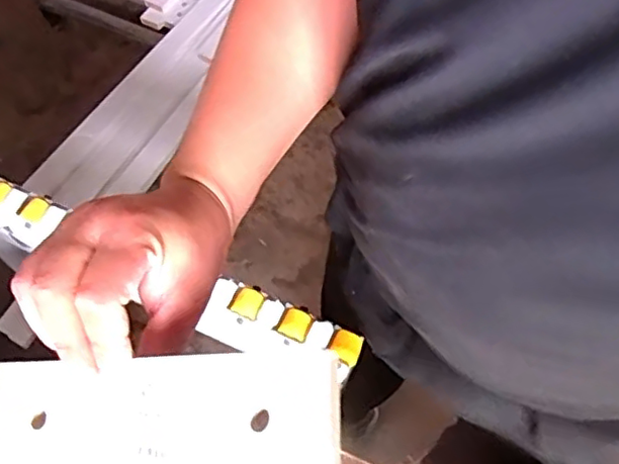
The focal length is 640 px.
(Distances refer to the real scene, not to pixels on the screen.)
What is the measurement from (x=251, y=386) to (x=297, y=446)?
0.113ft

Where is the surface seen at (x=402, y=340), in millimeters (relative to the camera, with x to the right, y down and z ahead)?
(80, 95, 570)

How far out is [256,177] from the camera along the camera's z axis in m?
0.40

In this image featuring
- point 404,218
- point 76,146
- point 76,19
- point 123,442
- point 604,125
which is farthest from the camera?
point 76,19

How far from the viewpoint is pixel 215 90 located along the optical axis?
40.2 cm

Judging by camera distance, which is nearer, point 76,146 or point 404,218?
point 404,218

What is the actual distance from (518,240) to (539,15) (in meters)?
0.10

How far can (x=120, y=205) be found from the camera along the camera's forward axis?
1.108 feet

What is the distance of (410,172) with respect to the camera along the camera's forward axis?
31.7 cm

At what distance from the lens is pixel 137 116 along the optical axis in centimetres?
132.8

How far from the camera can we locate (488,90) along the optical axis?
0.26m

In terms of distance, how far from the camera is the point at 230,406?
11.61 inches

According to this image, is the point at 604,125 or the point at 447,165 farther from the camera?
the point at 447,165

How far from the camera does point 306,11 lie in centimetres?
40.5

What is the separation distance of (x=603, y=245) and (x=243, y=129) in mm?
220

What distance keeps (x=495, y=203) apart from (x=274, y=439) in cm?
14.1

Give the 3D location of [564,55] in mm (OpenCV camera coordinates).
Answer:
(86, -60, 224)

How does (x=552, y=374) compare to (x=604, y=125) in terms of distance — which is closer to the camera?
(x=604, y=125)

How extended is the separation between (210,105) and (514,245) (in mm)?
207

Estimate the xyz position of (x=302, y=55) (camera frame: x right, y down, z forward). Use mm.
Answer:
(-4, -113, 411)

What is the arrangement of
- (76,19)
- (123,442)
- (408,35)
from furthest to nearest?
(76,19)
(123,442)
(408,35)

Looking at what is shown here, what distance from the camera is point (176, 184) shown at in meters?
0.38

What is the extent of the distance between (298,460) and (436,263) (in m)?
0.12
